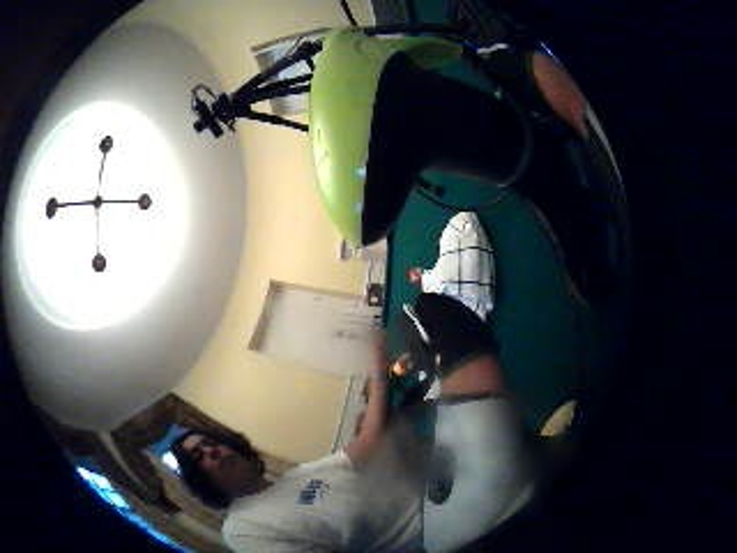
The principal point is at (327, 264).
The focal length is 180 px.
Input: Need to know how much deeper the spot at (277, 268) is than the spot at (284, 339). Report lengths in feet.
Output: 1.9 ft
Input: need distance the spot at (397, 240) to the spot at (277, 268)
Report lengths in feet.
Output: 8.7 ft
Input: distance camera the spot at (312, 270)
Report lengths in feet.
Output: 10.5 ft
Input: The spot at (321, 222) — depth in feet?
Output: 9.8 ft
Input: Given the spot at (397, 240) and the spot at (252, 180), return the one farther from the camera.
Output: the spot at (252, 180)
